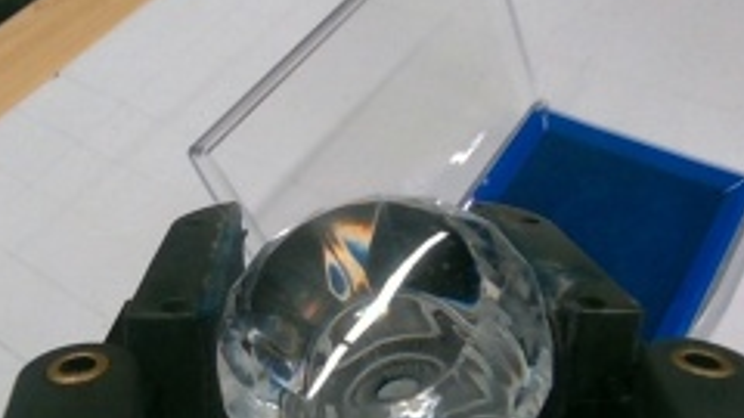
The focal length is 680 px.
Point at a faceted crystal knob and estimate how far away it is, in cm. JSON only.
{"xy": [416, 286], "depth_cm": 8.8}
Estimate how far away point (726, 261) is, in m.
0.219
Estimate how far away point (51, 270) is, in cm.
26.6
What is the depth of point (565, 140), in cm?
25.3
